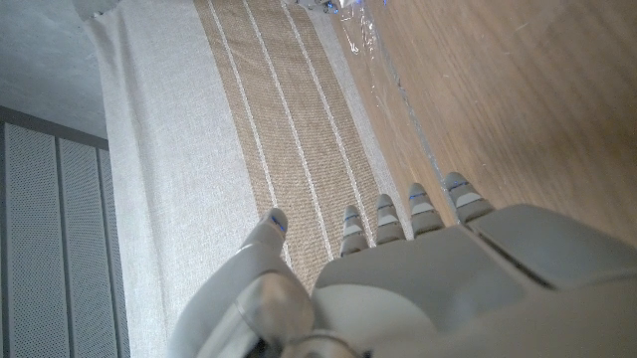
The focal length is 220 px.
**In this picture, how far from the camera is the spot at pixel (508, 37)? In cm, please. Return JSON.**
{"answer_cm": 13.2}

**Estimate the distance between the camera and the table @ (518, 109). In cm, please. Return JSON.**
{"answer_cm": 14.1}

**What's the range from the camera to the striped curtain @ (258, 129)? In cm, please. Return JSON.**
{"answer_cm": 61.5}

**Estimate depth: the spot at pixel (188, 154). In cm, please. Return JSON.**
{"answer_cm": 64.2}

